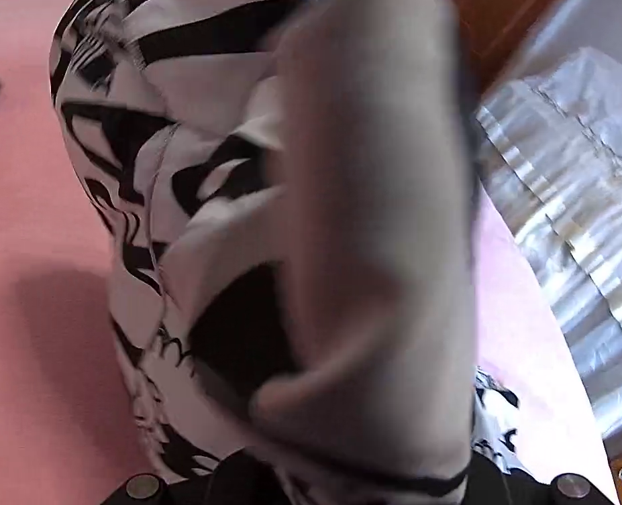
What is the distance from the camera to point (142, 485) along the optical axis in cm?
7.5

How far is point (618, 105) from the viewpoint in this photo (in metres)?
1.10

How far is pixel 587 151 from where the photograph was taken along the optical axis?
1105 mm

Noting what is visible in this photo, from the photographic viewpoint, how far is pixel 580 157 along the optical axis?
3.657 feet

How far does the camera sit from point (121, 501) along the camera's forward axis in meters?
0.07

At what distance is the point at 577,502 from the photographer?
2.34 inches
